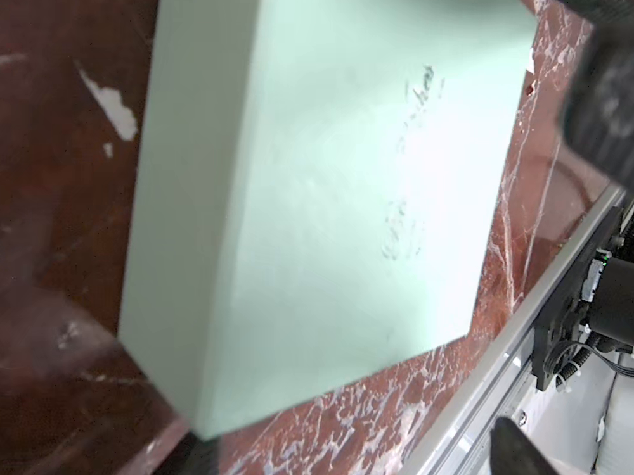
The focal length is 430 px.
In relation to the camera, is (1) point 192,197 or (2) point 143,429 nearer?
(1) point 192,197

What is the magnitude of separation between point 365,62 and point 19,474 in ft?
0.32

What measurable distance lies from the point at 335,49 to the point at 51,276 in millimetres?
64

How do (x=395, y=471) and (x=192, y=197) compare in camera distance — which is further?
(x=395, y=471)

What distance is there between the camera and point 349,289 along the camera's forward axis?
0.08 m

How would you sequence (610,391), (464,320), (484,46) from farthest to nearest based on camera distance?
(610,391) > (464,320) > (484,46)

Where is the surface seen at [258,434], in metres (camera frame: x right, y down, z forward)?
(-0.016, 0.053, 0.132)

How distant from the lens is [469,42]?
0.294 ft

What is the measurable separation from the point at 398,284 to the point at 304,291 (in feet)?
0.09

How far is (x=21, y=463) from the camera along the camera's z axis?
0.09 meters

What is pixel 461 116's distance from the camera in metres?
0.10

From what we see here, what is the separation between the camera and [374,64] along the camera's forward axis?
7.3 cm

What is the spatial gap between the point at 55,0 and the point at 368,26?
5.2cm

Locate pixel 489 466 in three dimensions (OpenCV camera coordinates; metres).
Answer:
(0.035, 0.043, 0.087)

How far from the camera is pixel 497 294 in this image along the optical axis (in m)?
0.24

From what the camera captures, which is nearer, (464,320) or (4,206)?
(4,206)

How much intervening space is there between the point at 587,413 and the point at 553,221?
43.5cm

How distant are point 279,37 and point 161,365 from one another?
5.4 cm

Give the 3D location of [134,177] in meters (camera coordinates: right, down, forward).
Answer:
(-0.036, -0.012, 0.087)

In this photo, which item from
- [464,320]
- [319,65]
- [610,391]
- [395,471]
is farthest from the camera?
[610,391]

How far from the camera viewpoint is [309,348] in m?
0.08

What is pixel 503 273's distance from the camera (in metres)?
0.24

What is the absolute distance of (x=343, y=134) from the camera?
7.2cm
